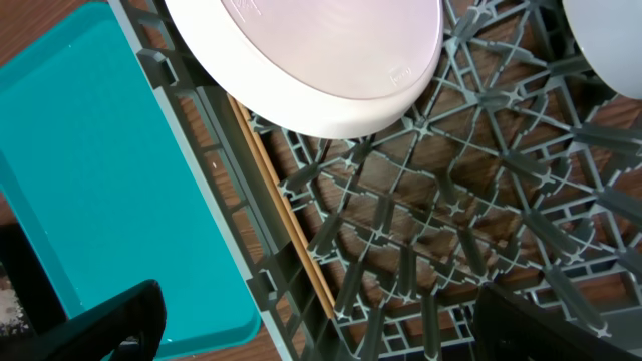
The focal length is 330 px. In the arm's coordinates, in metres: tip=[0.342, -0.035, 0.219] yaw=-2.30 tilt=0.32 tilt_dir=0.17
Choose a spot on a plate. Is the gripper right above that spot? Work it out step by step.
Plate: pixel (312, 60)
Where the gripper would land: (379, 163)
Offset right in the picture ≈ -0.026 m
Offset up in the picture ≈ 0.076 m
Picture right, in the arm's axes = (cos(yaw), sin(yaw)) = (cos(-2.30), sin(-2.30)) = (-0.666, -0.746)
Picture up, in the arm's axes = (-sin(yaw), cos(yaw)) = (0.746, -0.666)
Move = offset right · picture right + offset up · picture up = -0.026 · (-0.666, -0.746) + 0.076 · (0.746, -0.666) = (0.074, -0.031) m
Target = tip + move = (0.342, -0.035) + (0.074, -0.031) = (0.416, -0.066) m
Distance to move = √(0.074² + (-0.031)²) = 0.080 m
Lined up (within 0.02 m)? 0.080 ≥ 0.02, so no
